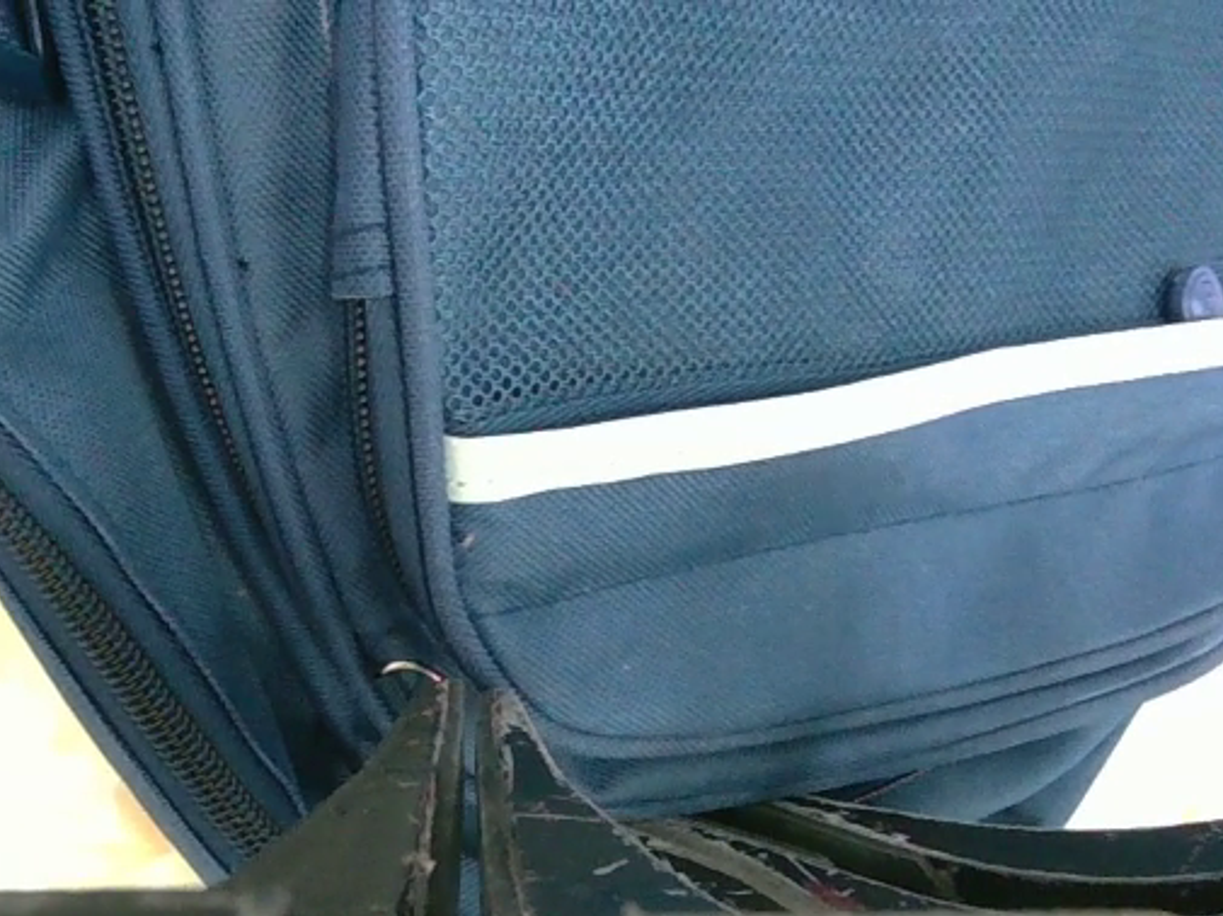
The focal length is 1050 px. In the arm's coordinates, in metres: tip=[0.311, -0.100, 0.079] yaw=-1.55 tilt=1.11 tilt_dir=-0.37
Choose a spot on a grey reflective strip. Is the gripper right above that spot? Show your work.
Grey reflective strip: at (512, 466)
Where the gripper would land: (463, 717)
Gap right in the picture ≈ 0.000 m
Gap up in the picture ≈ 0.034 m
Picture right, in the arm's axes = (cos(yaw), sin(yaw)) = (cos(-1.55), sin(-1.55)) = (0.021, -1.000)
Picture up, in the arm's axes = (-sin(yaw), cos(yaw)) = (1.000, 0.021)
Move = gap right × picture right + gap up × picture up = 0.000 × (0.021, -1.000) + 0.034 × (1.000, 0.021) = (0.034, 0.001) m
Goal = tip + move = (0.311, -0.100) + (0.034, 0.001) = (0.345, -0.099) m
Length of the move = √(0.034² + 0.001²) = 0.034 m
Lined up (within 0.02 m)? 0.034 ≥ 0.02, so no
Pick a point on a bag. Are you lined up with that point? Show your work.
Bag: at (705, 369)
Where the gripper would land: (463, 717)
Gap right in the picture ≈ 0.030 m
Gap up in the picture ≈ 0.051 m
Picture right, in the arm's axes = (cos(yaw), sin(yaw)) = (cos(-1.55), sin(-1.55)) = (0.021, -1.000)
Picture up, in the arm's axes = (-sin(yaw), cos(yaw)) = (1.000, 0.021)
Move = gap right × picture right + gap up × picture up = 0.030 × (0.021, -1.000) + 0.051 × (1.000, 0.021) = (0.052, -0.029) m
Goal = tip + move = (0.311, -0.100) + (0.052, -0.029) = (0.363, -0.129) m
Length of the move = √(0.052² + (-0.029)²) = 0.060 m
Lined up (within 0.02 m)? 0.060 ≥ 0.02, so no
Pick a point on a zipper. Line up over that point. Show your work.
Zipper: at (78, 607)
Where the gripper would land: (463, 717)
Gap right in the picture ≈ -0.046 m
Gap up in the picture ≈ 0.014 m
Picture right, in the arm's axes = (cos(yaw), sin(yaw)) = (cos(-1.55), sin(-1.55)) = (0.021, -1.000)
Picture up, in the arm's axes = (-sin(yaw), cos(yaw)) = (1.000, 0.021)
Move = gap right × picture right + gap up × picture up = -0.046 × (0.021, -1.000) + 0.014 × (1.000, 0.021) = (0.013, 0.046) m
Goal = tip + move = (0.311, -0.100) + (0.013, 0.046) = (0.324, -0.054) m
Length of the move = √(0.013² + 0.046²) = 0.048 m
Lined up to begin with (within 0.02 m)? 0.048 ≥ 0.02, so no
